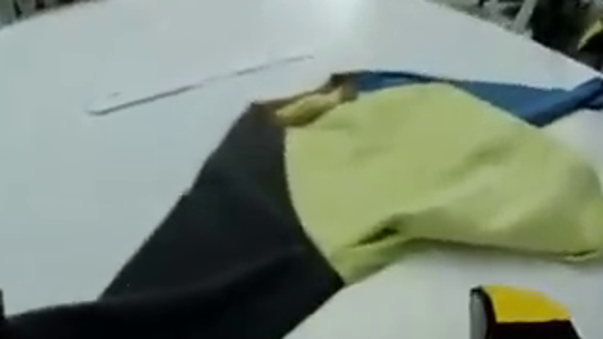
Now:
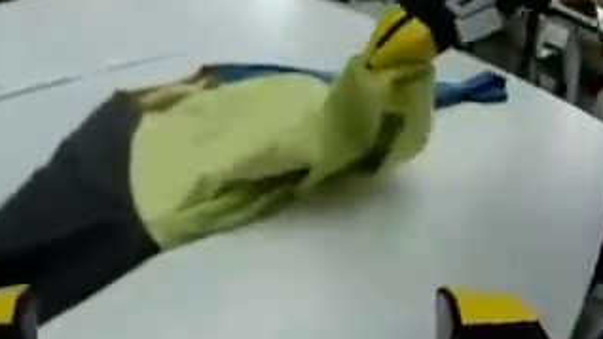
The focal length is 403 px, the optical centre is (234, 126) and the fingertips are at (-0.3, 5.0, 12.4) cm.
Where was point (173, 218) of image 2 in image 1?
[353, 247]
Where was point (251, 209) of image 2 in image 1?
[431, 233]
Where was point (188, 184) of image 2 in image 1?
[362, 208]
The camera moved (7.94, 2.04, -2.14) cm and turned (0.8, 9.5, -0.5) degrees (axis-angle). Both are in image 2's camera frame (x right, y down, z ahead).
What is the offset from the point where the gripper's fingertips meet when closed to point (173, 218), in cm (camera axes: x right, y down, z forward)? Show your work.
Same point in image 1: (353, 247)
Lens distortion: too large to triangulate
Estimated depth ~ 27.6 cm
Right of the camera ~ -4.3 cm
Down from the camera ~ 6.5 cm
From the fingertips = (right, down, depth) - fingertips = (-4.3, 6.5, 27.6) - (-0.3, 5.0, 12.4) = (-4.0, 1.5, 15.2) cm
Between the fingers? no
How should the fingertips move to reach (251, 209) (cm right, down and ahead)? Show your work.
Same point in image 1: (431, 233)
Lens distortion: too large to triangulate
Estimated depth ~ 29.1 cm
Right of the camera = (x - centre x) * depth / focal length = (251 - 234) * 29.1 / 403 = 1.2 cm
Down from the camera = (y - centre y) * depth / focal length = (209 - 126) * 29.1 / 403 = 6.0 cm
From the fingertips = (right, down, depth) - fingertips = (1.2, 6.0, 29.1) - (-0.3, 5.0, 12.4) = (1.5, 1.0, 16.7) cm
Between the fingers? no
